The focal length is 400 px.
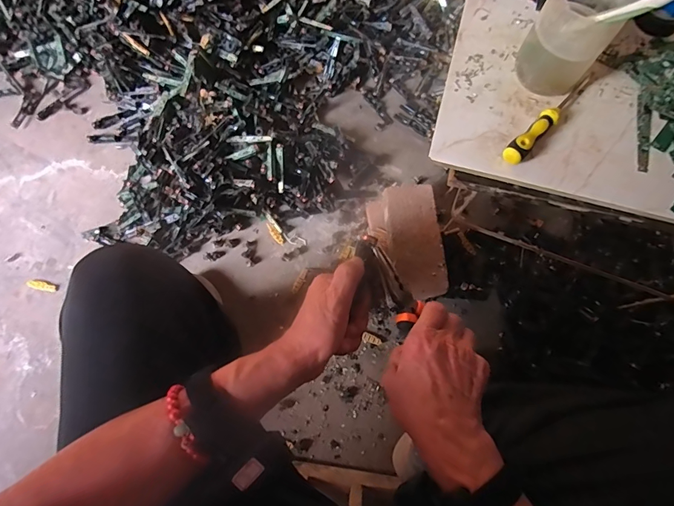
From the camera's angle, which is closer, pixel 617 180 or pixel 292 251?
pixel 617 180

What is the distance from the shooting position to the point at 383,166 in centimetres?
88.0

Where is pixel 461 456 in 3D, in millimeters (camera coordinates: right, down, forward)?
(93, 151, 291)

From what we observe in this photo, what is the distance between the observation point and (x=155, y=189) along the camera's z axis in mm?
811

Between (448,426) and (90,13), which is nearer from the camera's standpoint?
(448,426)

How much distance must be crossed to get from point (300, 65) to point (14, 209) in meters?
0.689

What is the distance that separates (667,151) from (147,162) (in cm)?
87.4

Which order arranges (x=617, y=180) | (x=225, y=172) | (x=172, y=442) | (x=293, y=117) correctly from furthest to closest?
1. (x=293, y=117)
2. (x=225, y=172)
3. (x=617, y=180)
4. (x=172, y=442)

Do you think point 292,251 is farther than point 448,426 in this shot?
Yes

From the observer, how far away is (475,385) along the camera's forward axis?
335mm

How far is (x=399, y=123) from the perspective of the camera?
0.919 meters

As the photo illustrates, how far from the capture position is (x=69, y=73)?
2.978 ft

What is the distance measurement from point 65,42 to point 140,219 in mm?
435

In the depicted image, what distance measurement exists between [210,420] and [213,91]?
761mm

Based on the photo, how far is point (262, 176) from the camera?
83.5 centimetres

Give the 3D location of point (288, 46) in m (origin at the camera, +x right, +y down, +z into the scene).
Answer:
(-0.110, -0.475, 0.923)

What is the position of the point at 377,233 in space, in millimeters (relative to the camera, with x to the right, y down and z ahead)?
(84, -38, 801)

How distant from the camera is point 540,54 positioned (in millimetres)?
409

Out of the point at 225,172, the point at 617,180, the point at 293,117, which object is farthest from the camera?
the point at 293,117

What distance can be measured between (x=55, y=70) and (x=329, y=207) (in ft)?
2.249

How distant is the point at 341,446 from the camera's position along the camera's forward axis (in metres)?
0.731

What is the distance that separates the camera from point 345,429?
0.739 m

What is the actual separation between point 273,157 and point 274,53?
280 mm
